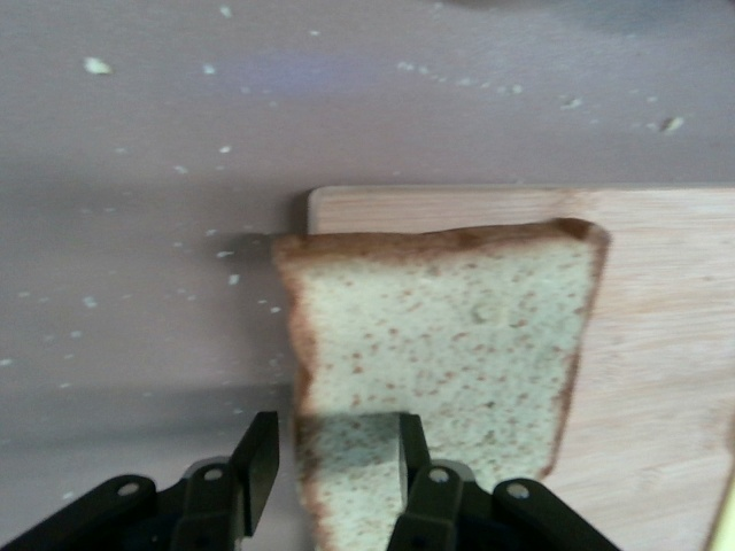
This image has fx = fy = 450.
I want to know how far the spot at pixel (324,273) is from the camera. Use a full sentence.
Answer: The distance from the camera to the spot at pixel (324,273) comes out to 13.3 centimeters.
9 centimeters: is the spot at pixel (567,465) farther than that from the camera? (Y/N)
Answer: Y
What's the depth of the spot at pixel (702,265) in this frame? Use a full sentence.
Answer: Seen from the camera, the spot at pixel (702,265) lies at a depth of 19.4 centimeters.
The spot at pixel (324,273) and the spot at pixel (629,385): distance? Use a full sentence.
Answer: Measured point to point, the spot at pixel (324,273) and the spot at pixel (629,385) are 16.5 centimeters apart.
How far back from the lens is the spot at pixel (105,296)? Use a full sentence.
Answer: Relative to the camera, the spot at pixel (105,296) sits at a depth of 14.8 centimeters.
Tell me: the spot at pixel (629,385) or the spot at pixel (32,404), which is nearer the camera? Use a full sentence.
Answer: In this photo, of the spot at pixel (629,385) and the spot at pixel (32,404), the one closer to the camera is the spot at pixel (32,404).
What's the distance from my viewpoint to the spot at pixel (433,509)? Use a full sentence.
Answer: The spot at pixel (433,509) appears at a camera distance of 10.2 centimeters.
